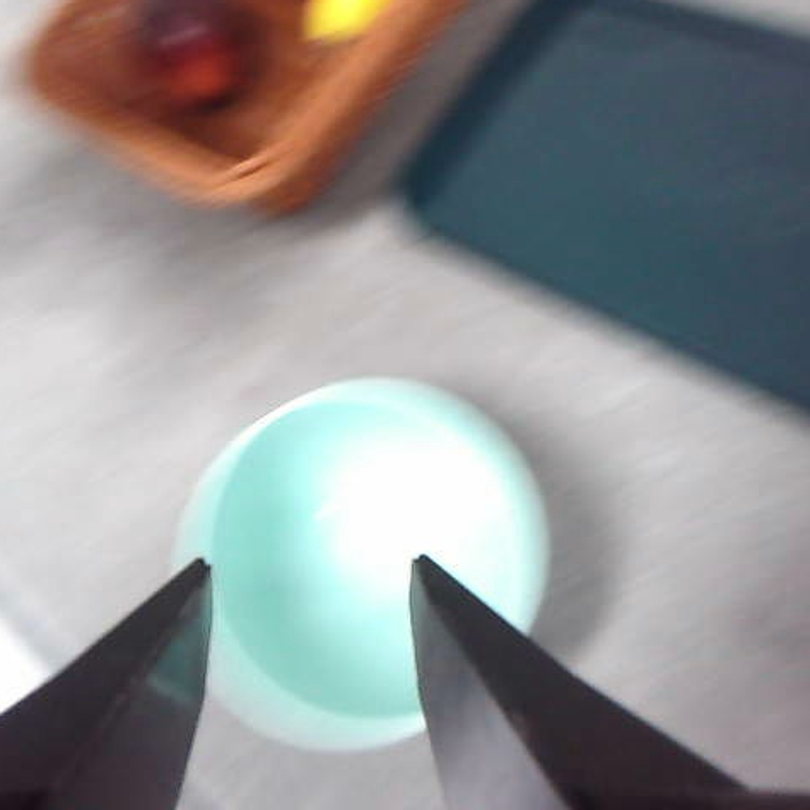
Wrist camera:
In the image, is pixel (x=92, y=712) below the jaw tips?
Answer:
yes
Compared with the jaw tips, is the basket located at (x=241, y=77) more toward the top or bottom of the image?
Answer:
top
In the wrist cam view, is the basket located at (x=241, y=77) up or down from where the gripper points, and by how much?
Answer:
8.2 cm up
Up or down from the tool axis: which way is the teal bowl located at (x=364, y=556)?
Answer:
down
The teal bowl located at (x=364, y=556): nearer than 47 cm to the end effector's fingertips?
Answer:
yes
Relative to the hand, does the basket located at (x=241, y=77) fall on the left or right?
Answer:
left
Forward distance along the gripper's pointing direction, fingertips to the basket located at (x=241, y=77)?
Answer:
34.3 cm
